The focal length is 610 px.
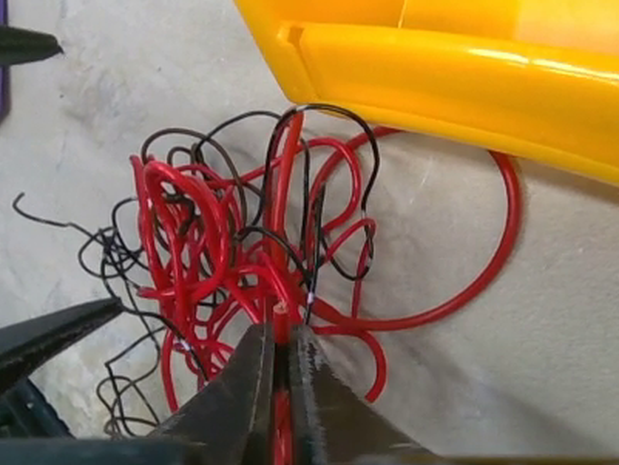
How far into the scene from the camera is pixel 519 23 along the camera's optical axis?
0.531 ft

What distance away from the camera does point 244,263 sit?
6.66 inches

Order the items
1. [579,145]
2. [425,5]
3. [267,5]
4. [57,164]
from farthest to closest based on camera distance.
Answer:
[57,164]
[425,5]
[267,5]
[579,145]

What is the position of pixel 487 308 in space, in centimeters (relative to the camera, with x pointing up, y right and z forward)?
(-2.1, 4.9, 16.7)

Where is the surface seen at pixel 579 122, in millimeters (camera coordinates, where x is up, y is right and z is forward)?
(20, 51, 116)

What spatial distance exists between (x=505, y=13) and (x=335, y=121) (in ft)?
0.206

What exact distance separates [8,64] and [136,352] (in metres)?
0.140

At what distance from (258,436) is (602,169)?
0.084 meters

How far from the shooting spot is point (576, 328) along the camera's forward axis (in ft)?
0.497

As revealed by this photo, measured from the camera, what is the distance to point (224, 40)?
244 mm

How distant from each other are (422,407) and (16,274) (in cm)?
29.1

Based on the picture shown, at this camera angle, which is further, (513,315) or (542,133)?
(513,315)

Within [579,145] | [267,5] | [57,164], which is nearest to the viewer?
[579,145]

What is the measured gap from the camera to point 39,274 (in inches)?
13.78

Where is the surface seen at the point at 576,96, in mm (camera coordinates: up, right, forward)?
(25, 49, 113)

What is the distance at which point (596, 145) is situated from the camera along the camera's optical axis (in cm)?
11.7

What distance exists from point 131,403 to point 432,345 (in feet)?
0.548

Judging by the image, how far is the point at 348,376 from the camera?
199mm

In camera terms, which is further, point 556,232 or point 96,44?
point 96,44

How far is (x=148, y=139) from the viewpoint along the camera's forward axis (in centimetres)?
27.5

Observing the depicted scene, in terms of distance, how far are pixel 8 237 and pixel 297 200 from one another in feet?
0.828

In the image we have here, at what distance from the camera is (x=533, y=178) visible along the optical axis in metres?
0.160

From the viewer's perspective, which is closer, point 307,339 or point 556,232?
point 307,339
